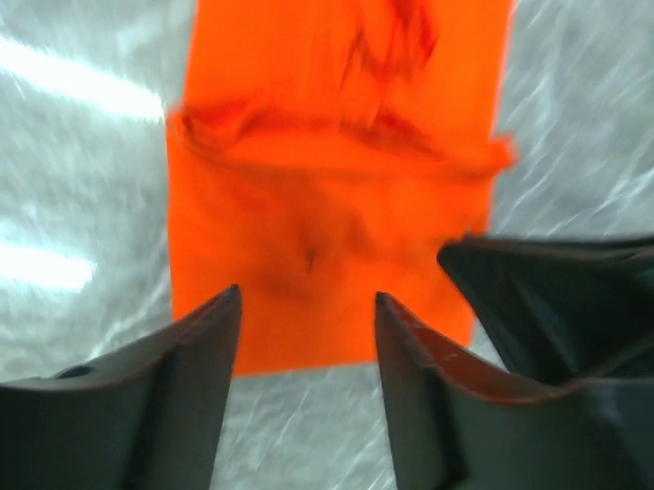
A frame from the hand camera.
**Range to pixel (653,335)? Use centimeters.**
The depth is 12.8 cm.

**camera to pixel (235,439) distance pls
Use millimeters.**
I'd estimate 272 mm.

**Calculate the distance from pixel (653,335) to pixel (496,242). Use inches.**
roughly 2.8 in

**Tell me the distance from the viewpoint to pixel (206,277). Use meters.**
The camera is 0.229 m from pixel (206,277).

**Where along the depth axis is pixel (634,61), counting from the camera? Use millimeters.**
Depth: 334 mm.

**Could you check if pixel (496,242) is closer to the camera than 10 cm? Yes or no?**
No.

